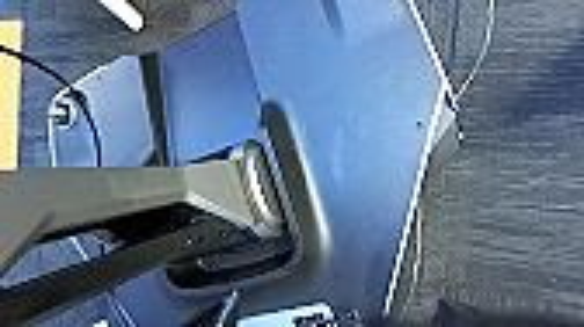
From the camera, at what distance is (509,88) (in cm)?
54.3

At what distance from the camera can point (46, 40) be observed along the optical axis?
86.9 cm
